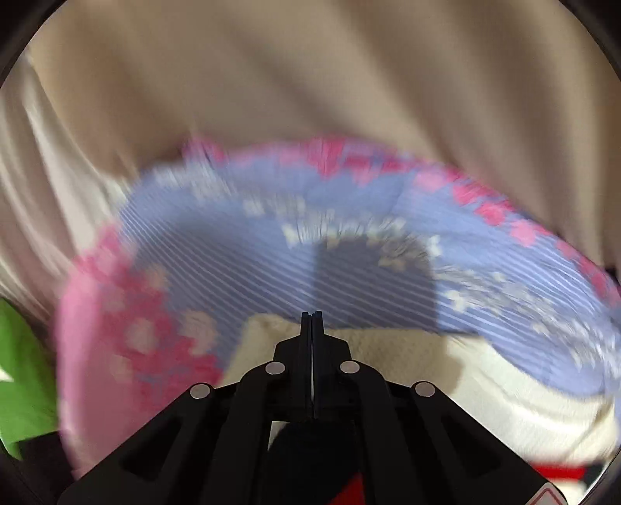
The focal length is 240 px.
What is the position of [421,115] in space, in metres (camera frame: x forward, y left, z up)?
(0.204, -0.118, 0.155)

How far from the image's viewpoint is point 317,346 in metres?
0.092

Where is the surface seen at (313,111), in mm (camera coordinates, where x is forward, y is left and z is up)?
(249, -2, 179)

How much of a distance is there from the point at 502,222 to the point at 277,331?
0.761ft

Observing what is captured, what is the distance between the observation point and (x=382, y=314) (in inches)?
6.25

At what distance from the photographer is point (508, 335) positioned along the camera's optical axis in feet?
0.422

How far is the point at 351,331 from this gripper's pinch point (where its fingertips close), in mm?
39

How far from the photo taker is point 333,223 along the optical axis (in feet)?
0.670

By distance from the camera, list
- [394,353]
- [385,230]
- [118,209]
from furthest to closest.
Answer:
[118,209], [385,230], [394,353]

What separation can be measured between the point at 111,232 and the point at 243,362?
12.56 inches

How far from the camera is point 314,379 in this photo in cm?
7.5

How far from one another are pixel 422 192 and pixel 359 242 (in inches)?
3.55

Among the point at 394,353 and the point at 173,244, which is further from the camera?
the point at 173,244

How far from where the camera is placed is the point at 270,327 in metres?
0.165

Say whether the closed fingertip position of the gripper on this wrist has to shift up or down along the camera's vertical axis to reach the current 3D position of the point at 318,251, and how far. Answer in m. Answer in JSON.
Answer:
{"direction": "up", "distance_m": 0.043}

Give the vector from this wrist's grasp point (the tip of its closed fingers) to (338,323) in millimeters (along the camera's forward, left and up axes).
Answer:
(32, -17, -8)

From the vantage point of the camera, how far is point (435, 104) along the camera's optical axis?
0.572ft

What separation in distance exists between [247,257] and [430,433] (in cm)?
18.6

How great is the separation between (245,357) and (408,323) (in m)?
0.117

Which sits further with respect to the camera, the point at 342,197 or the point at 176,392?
the point at 342,197

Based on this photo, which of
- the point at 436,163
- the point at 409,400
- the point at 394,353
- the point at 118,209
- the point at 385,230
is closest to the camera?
the point at 409,400

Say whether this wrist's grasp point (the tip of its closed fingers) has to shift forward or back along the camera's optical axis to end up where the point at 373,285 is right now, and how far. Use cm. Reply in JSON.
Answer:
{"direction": "forward", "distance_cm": 4.1}

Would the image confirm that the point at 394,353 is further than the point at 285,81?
No

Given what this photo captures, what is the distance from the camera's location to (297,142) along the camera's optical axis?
289 mm

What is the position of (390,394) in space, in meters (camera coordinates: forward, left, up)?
(0.062, -0.024, -0.041)

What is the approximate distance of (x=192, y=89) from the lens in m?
0.250

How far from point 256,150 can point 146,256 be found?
200mm
